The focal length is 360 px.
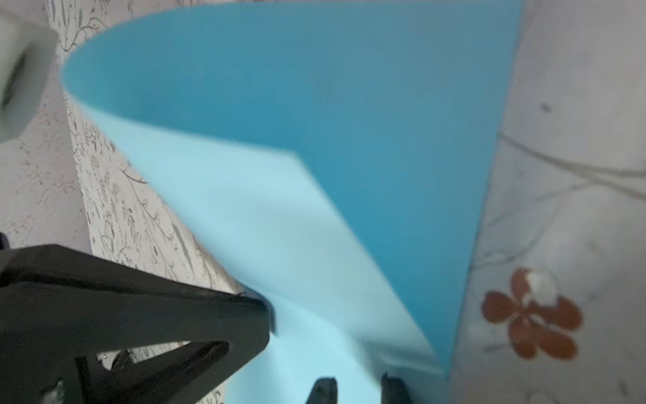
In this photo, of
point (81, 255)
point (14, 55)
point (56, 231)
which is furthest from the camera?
point (56, 231)

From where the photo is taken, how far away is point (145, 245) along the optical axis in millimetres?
290

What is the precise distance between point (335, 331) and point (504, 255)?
6.0cm

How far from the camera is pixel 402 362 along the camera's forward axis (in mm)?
89

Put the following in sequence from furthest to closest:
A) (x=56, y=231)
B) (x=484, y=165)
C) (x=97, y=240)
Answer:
1. (x=56, y=231)
2. (x=97, y=240)
3. (x=484, y=165)

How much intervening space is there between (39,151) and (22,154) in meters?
0.018

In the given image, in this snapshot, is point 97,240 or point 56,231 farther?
point 56,231

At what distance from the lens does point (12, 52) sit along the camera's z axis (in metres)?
0.090

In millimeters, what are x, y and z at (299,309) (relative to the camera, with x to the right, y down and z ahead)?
(-7, 33, 123)

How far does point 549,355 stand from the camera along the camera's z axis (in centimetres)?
6.1

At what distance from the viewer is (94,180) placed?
0.414 m

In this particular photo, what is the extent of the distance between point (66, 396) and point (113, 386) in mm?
31

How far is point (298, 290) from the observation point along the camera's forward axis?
0.109 metres

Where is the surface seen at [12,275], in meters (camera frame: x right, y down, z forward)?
(-0.091, 0.020, 0.119)

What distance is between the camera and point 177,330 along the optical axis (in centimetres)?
12.5

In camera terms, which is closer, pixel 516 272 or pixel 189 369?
pixel 516 272

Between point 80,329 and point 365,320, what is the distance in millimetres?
78

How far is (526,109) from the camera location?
0.056 m

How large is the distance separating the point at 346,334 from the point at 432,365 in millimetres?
28

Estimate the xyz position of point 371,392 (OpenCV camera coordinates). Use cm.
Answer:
(1.4, 5.0, 10.2)

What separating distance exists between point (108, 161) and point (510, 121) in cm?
35.3

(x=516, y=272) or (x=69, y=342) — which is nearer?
(x=516, y=272)

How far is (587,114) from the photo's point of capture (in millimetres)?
50
